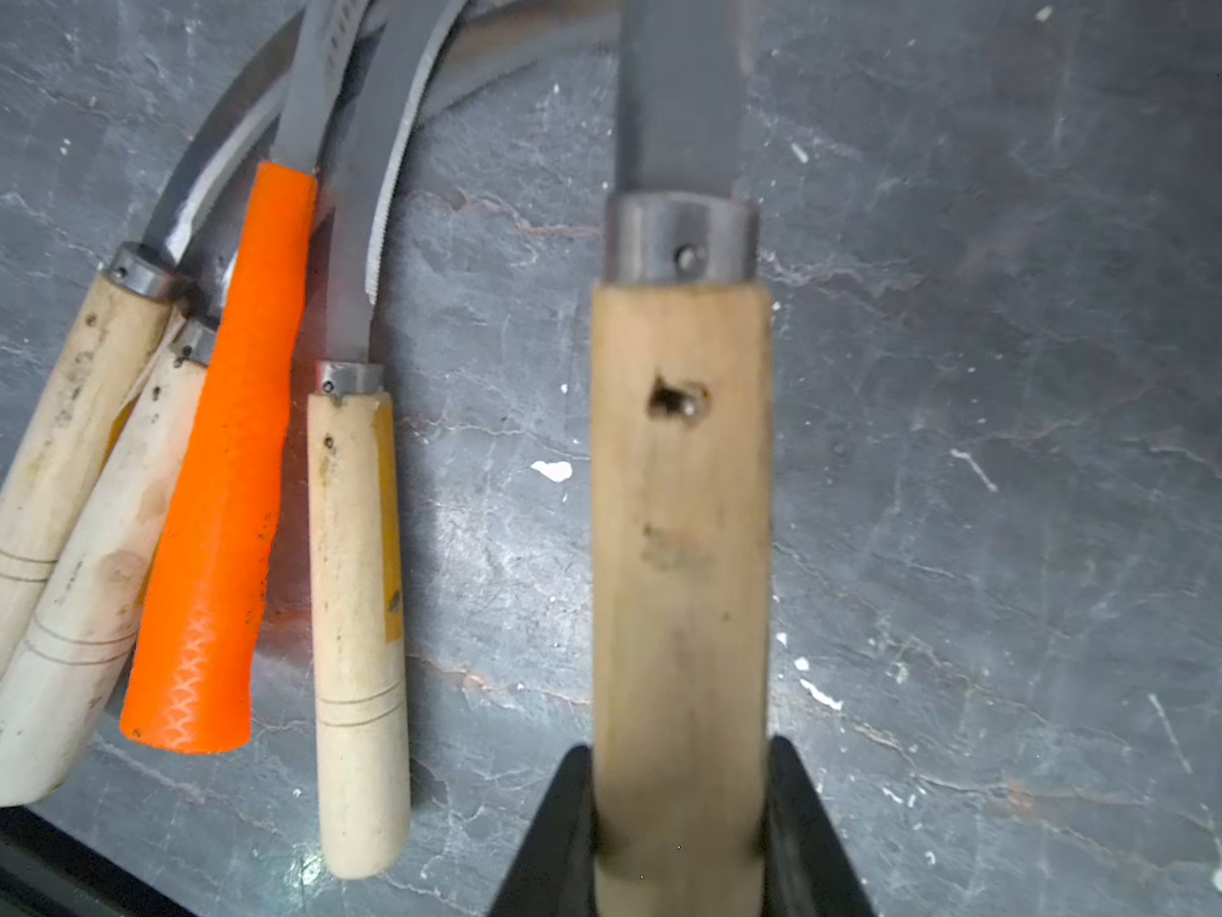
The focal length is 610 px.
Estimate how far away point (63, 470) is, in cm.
16.9
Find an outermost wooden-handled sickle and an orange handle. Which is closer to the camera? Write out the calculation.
Outermost wooden-handled sickle: at (679, 300), depth ≈ 6.1 cm
Orange handle: at (188, 698), depth ≈ 15.9 cm
Depths: 6.1 < 15.9
Closer: outermost wooden-handled sickle
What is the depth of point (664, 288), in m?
0.06
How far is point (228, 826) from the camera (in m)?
0.20
